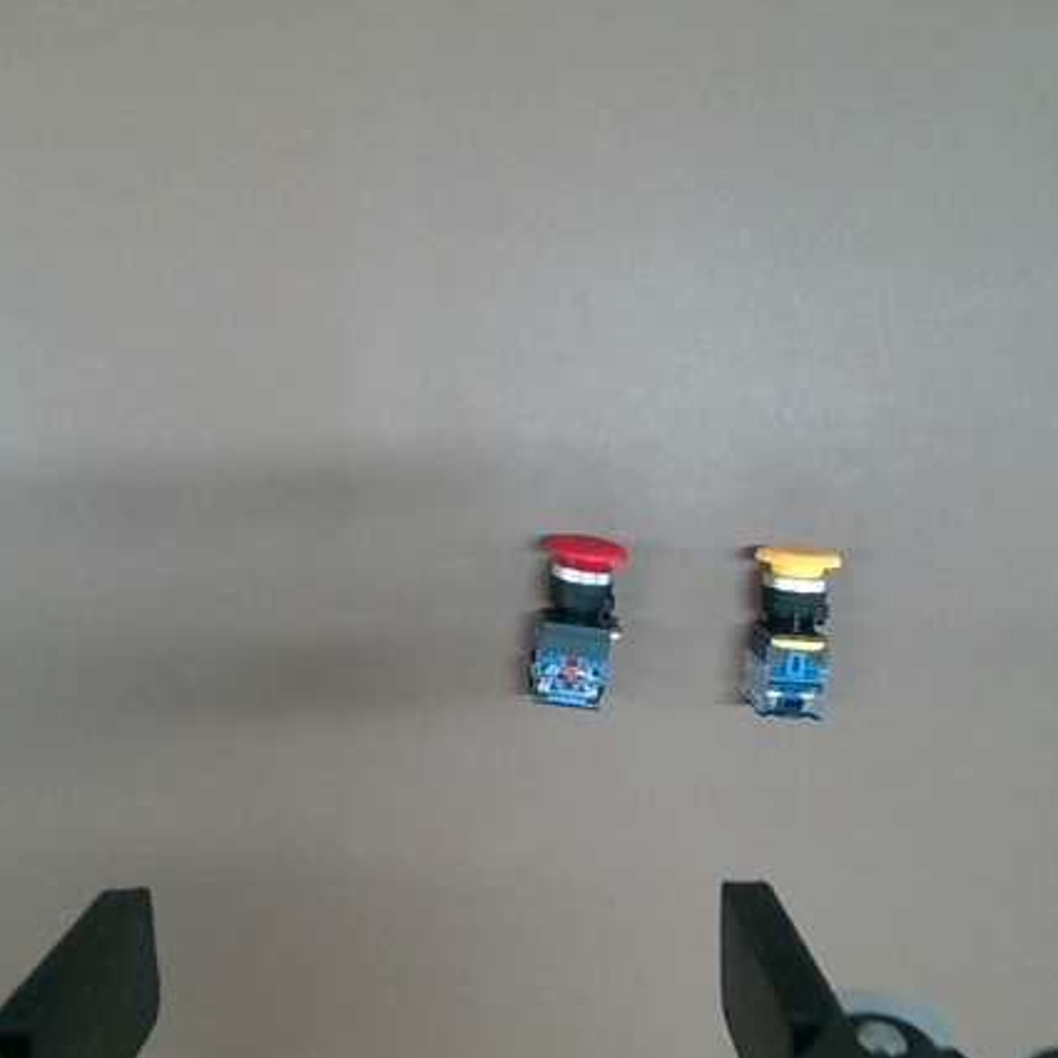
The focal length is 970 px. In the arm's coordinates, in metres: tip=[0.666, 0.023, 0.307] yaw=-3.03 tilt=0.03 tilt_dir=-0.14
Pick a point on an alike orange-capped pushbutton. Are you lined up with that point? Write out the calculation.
Alike orange-capped pushbutton: at (792, 626)
Going straight down, the gripper lands at: (491, 604)
Offset right in the picture ~ 0.140 m
Offset up in the picture ~ -0.008 m
Picture right, in the arm's axes = (cos(yaw), sin(yaw)) = (cos(-3.03), sin(-3.03)) = (-0.994, -0.111)
Picture up, in the arm's axes = (-sin(yaw), cos(yaw)) = (0.111, -0.994)
Move = offset right * picture right + offset up * picture up = 0.140 * (-0.994, -0.111) + (-0.008) * (0.111, -0.994) = (-0.140, -0.008) m
Goal = tip + move = (0.666, 0.023) + (-0.140, -0.008) = (0.526, 0.015) m
Distance to move = sqrt((-0.140)**2 + (-0.008)**2) = 0.140 m
Lined up (within 0.02 m)? 0.140 >= 0.02, so no
